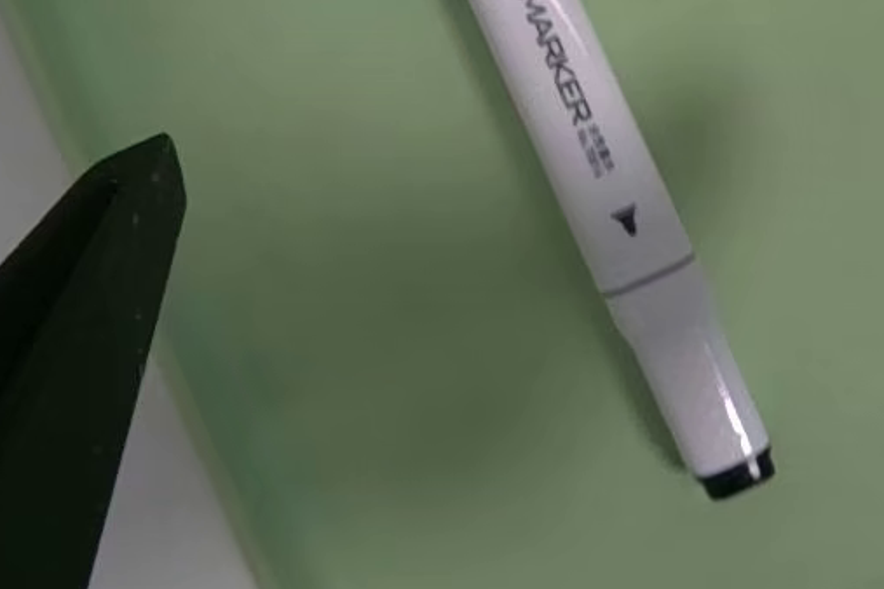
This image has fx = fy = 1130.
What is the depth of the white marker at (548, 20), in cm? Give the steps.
Actual size: about 1.5 cm
Edge pixels: (491, 46), (581, 5)
Size in pixels = sqrt((581 - 491)^2 + (46 - 5)^2) = 99 px
Distance from the camera = focal length * actual size / size in pixels = 1130 * 1.5 / 99 = 17.1 cm
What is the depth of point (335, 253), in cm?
18.6
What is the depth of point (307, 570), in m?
0.192
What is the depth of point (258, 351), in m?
0.189
